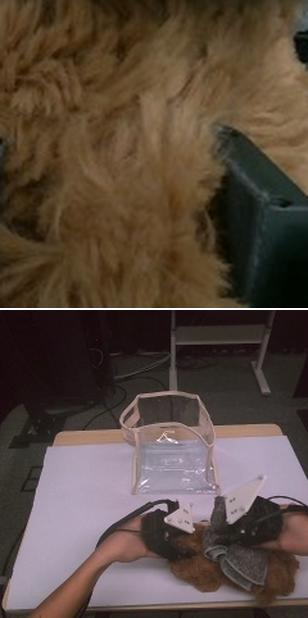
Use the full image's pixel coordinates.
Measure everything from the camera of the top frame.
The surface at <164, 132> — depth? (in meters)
0.093 meters
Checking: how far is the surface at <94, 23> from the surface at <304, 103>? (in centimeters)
4.9 centimeters
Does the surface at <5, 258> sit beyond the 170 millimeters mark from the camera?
nope
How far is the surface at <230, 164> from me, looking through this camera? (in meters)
0.091 meters
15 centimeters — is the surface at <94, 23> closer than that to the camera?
yep
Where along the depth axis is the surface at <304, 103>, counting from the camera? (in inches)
4.6 inches
